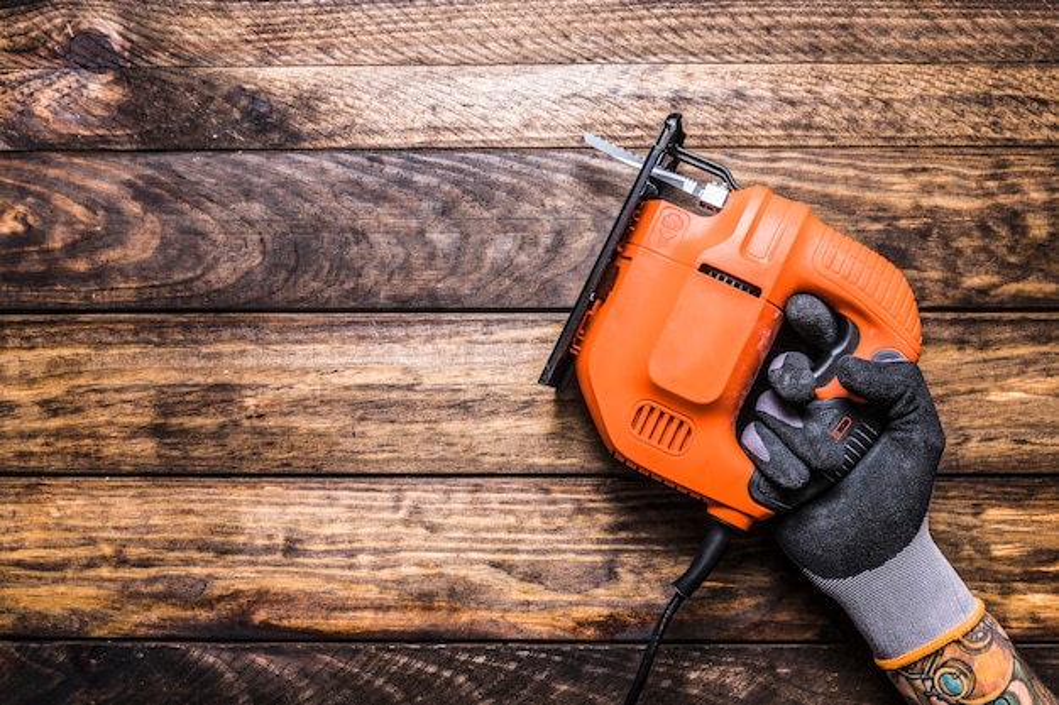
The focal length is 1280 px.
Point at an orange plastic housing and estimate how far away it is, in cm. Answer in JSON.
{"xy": [718, 332], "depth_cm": 62.2}
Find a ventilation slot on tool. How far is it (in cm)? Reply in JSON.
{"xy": [662, 428], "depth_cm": 64.0}
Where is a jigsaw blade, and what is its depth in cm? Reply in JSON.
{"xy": [662, 174], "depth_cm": 63.2}
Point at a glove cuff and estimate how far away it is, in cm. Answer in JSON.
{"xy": [907, 602], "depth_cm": 65.7}
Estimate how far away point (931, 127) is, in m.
0.70
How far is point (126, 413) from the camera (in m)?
0.70
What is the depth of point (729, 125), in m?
0.70
